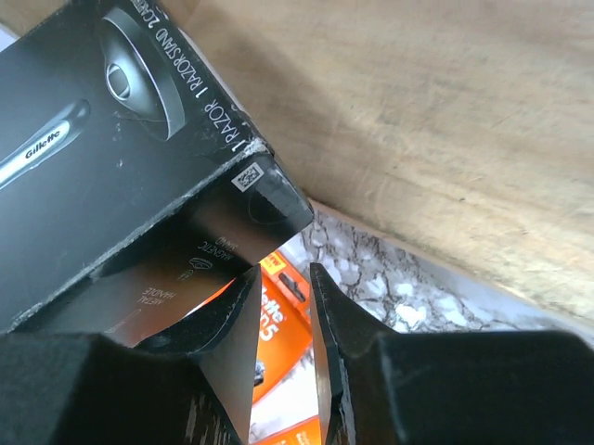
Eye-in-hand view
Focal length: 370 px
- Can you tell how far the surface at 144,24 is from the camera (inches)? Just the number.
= 4.1
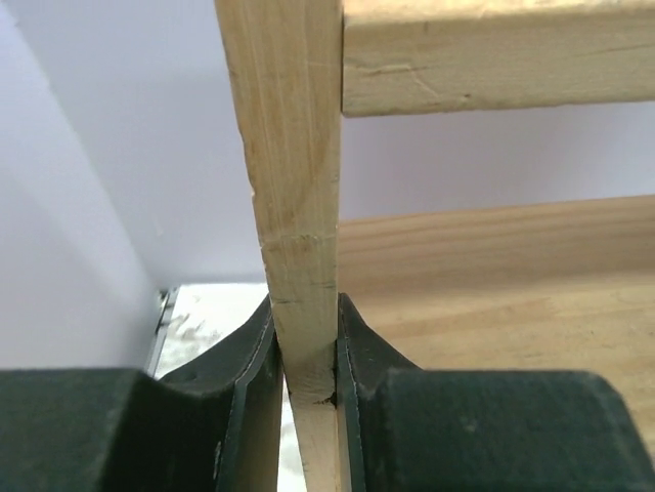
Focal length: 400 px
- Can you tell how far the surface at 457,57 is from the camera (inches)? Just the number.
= 2.4
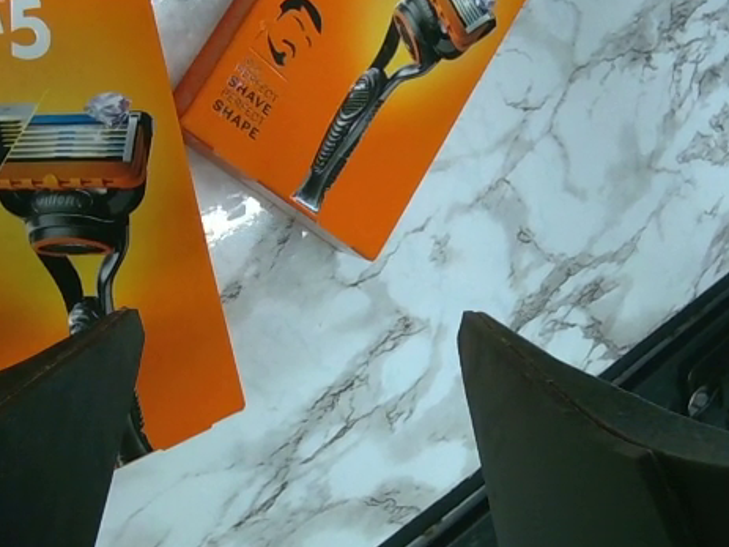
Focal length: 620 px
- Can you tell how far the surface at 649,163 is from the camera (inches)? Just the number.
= 15.7
